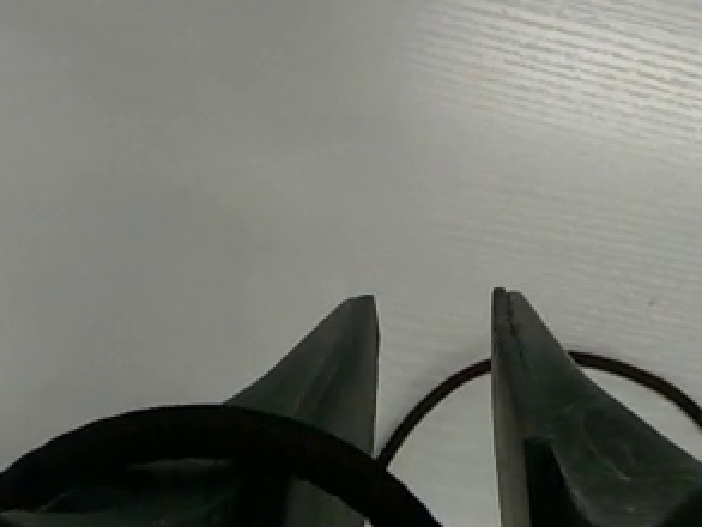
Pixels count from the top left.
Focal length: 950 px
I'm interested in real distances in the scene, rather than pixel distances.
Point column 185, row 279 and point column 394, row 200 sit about 2.8 inches from each other.
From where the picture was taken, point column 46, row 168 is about 12.3 inches away.
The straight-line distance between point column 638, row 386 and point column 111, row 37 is 8.0 inches.
